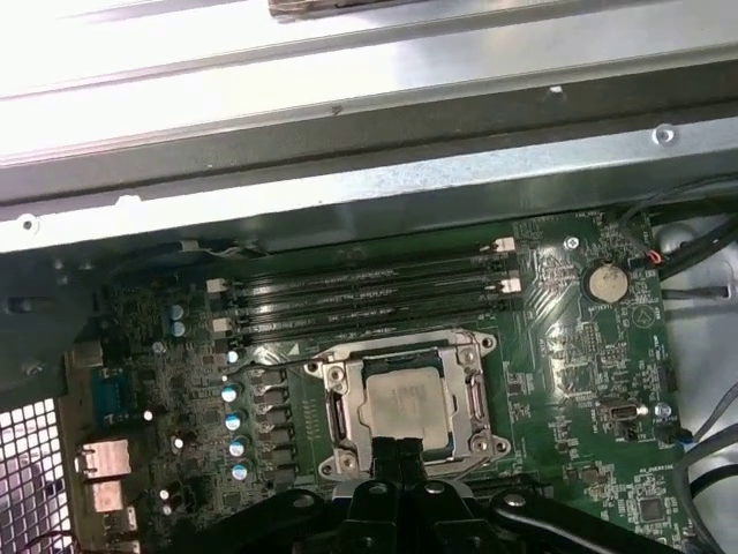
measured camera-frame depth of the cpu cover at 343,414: 240 millimetres
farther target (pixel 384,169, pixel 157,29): pixel 157,29
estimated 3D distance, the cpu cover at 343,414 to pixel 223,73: 213 millimetres
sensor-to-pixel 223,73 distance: 275 millimetres
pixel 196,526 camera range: 244 millimetres
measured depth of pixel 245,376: 246 millimetres
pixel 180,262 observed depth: 239 millimetres
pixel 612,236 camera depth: 243 millimetres
